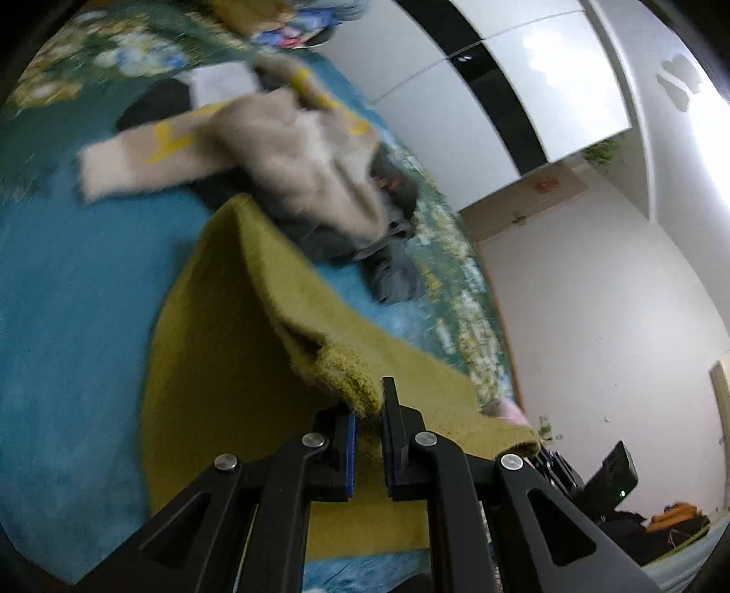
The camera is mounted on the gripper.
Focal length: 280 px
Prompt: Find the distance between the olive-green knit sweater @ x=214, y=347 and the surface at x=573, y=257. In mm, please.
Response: 3133 mm

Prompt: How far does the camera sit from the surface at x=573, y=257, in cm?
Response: 226.4 cm

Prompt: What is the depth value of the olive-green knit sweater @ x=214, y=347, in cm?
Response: 20.0 cm

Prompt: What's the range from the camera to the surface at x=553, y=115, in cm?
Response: 124.8 cm

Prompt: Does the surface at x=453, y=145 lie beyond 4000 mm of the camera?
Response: No

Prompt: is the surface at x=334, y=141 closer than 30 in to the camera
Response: Yes

